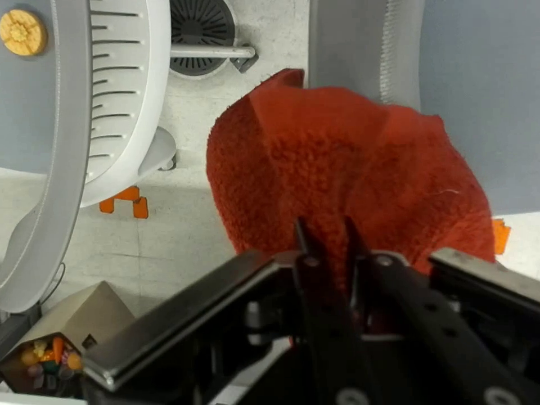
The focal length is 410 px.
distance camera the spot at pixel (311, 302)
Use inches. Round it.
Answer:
4 in
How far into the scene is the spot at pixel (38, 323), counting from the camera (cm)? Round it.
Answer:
126 cm
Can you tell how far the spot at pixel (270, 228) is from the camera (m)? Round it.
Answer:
0.17 m
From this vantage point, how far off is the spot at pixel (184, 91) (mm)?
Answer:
1124 mm
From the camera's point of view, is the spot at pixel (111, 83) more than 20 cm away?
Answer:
Yes
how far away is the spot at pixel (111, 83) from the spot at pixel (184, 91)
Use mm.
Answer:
570 mm
